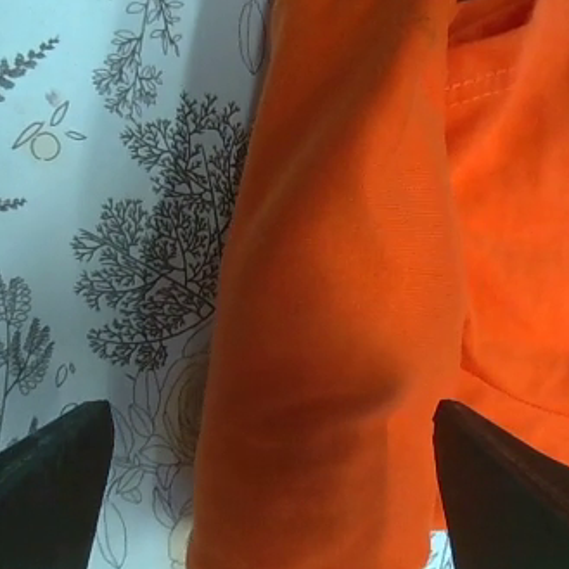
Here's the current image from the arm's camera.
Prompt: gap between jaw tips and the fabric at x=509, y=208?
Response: Close to 0.125m.

